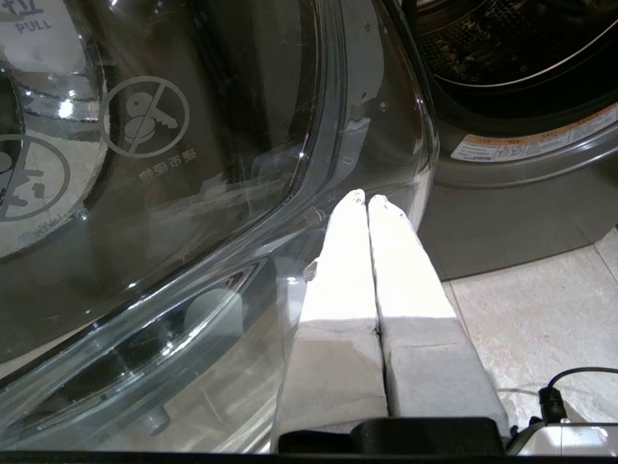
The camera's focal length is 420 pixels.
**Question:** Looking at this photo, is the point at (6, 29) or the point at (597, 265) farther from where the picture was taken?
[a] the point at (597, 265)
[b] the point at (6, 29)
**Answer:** a

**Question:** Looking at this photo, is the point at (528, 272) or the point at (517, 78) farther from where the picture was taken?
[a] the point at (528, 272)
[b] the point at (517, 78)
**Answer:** a

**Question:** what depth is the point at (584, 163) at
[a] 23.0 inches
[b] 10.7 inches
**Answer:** a

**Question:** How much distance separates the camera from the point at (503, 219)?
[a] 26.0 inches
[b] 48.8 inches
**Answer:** a

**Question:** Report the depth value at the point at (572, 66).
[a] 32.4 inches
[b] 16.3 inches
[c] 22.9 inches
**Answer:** c

